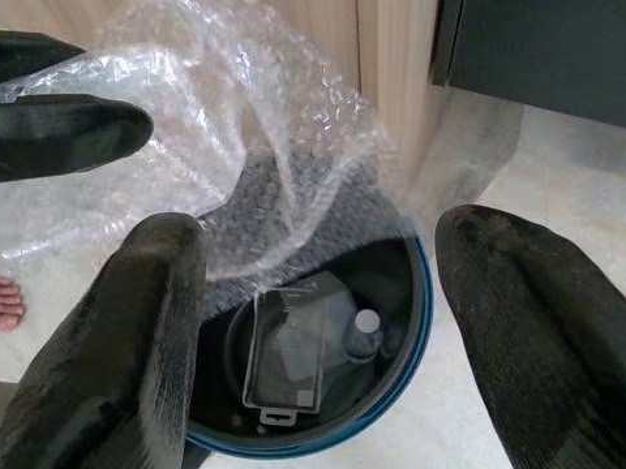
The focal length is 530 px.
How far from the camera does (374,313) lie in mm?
588

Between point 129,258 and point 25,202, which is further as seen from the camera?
point 25,202

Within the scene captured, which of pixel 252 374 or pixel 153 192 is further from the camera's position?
pixel 252 374

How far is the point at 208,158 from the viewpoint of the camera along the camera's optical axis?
0.800 feet

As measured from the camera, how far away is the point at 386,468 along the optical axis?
662mm

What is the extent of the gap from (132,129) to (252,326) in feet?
1.474

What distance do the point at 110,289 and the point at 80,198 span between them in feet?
0.571

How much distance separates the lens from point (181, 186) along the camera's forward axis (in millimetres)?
244

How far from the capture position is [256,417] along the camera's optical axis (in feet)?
1.740

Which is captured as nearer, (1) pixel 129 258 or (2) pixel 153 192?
(1) pixel 129 258

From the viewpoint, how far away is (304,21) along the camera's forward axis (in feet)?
1.409

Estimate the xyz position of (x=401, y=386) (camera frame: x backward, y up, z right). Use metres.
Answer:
(-0.470, -0.134, 0.077)

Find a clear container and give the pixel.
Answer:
[286, 352]

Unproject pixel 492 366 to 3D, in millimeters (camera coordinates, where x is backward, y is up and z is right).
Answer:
(-82, -20, 27)

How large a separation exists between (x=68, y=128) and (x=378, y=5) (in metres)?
0.277

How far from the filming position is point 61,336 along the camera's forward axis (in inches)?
2.45

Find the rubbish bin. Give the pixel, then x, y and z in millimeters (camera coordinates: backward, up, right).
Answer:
(415,328), at (-477, -84, 90)

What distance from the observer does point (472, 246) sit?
0.282 feet

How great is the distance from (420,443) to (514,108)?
20.44 inches
